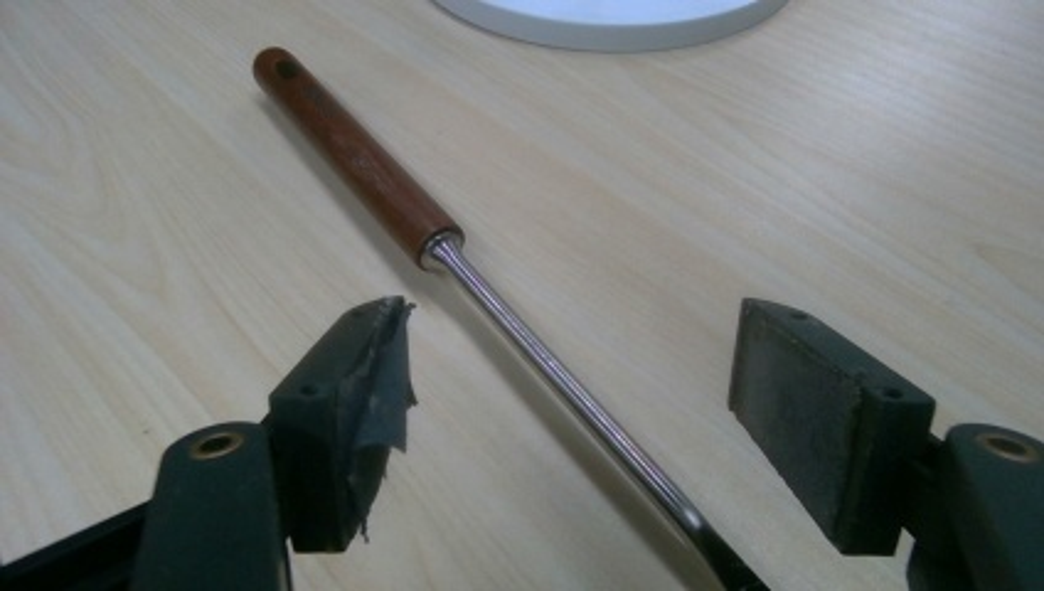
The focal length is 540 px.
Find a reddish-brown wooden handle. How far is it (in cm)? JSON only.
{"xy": [405, 208], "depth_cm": 15.7}
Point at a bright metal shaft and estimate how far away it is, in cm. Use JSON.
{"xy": [444, 252], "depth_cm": 15.3}
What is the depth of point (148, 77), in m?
0.225
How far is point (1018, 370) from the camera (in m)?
0.152
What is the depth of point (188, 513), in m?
0.053
